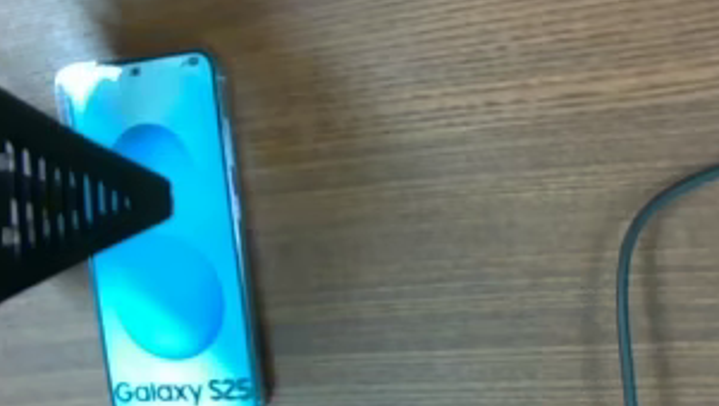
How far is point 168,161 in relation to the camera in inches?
12.43

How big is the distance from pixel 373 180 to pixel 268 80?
5.7cm

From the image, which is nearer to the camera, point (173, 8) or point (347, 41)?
point (347, 41)

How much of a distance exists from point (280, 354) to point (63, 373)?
0.347ft

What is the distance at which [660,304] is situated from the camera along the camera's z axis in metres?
0.259

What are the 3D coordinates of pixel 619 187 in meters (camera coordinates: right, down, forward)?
(0.091, -0.005, 0.263)

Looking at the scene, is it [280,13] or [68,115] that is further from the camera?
[68,115]

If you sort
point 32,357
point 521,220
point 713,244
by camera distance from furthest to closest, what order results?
point 32,357 → point 521,220 → point 713,244

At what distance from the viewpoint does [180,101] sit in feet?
1.024

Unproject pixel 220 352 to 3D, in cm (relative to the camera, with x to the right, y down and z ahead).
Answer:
(-5.4, 5.9, 31.2)

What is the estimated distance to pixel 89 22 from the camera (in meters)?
0.336

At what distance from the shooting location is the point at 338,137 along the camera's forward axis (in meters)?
0.300

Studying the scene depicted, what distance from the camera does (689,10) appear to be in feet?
0.826

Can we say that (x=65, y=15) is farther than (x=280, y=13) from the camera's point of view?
Yes

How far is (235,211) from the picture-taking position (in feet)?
1.018

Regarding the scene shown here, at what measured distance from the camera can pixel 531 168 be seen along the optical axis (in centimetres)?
27.4

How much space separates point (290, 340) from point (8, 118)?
0.130 meters

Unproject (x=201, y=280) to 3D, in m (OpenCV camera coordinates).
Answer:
(-0.061, 0.031, 0.313)

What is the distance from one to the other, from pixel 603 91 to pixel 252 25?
136 mm

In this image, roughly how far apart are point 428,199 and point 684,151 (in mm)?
92

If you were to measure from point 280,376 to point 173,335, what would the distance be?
4.6 centimetres

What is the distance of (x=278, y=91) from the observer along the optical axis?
307mm

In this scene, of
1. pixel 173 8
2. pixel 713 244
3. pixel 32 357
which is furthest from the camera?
pixel 32 357
